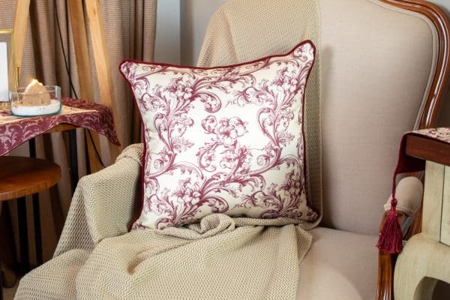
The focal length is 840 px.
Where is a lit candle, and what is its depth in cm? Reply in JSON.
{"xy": [36, 94], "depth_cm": 233.5}
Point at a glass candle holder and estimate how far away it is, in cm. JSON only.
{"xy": [35, 102], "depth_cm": 233.7}
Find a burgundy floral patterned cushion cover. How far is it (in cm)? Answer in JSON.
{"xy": [222, 139], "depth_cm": 210.8}
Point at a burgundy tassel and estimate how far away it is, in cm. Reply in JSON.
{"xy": [391, 232], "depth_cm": 179.7}
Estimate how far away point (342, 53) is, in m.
2.236
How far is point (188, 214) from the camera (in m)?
2.133
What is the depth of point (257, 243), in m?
2.088
